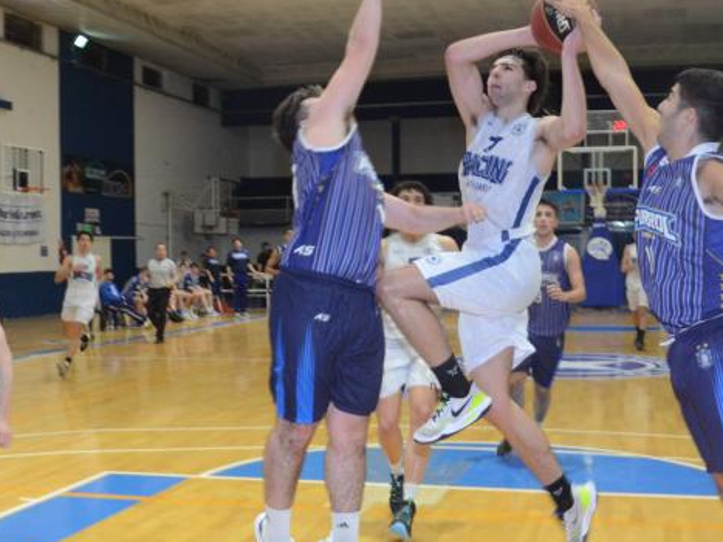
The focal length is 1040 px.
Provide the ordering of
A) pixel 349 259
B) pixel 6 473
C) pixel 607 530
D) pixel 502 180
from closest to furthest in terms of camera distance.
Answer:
1. pixel 349 259
2. pixel 502 180
3. pixel 607 530
4. pixel 6 473

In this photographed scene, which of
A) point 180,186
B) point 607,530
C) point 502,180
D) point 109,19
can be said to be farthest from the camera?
point 180,186

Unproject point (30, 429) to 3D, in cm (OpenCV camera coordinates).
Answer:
(-289, 139, 891)

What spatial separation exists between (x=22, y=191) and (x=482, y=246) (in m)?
19.4

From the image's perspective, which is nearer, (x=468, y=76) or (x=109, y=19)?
(x=468, y=76)

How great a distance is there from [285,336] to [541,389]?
455 cm

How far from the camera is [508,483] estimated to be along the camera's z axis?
681cm

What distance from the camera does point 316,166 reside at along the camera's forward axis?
3730 mm

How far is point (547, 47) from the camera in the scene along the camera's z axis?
15.0 ft

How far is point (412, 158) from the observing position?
1326 inches

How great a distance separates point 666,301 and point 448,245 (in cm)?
307

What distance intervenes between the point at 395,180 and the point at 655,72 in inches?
324

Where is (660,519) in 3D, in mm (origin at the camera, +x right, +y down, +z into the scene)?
(1650, 1377, 5876)

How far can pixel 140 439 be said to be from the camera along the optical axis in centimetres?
846

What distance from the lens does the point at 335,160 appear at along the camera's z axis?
12.3 feet

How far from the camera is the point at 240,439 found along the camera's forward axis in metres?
8.47

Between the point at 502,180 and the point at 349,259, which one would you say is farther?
the point at 502,180

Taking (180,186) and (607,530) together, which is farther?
(180,186)

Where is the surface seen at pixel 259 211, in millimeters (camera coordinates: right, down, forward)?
(-3206, -1870, 32540)

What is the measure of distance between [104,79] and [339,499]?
77.3 feet

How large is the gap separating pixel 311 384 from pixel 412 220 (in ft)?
3.10

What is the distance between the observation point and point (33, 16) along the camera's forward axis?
22630mm

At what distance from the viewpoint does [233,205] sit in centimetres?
3280
